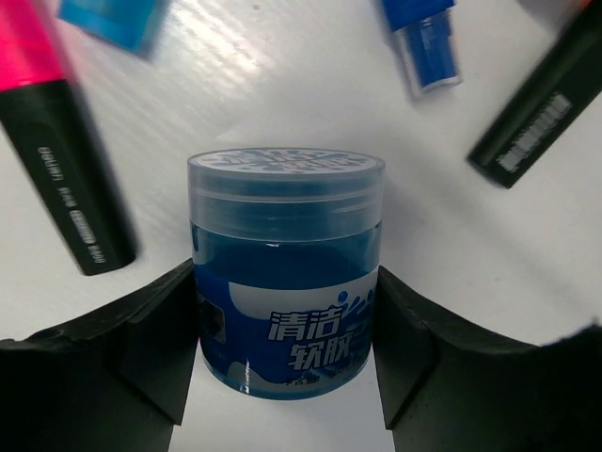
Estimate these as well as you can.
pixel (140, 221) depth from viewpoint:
16 centimeters
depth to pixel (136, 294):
10 centimeters
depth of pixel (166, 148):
15 centimeters
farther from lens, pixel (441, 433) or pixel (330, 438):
Pixel (330, 438)
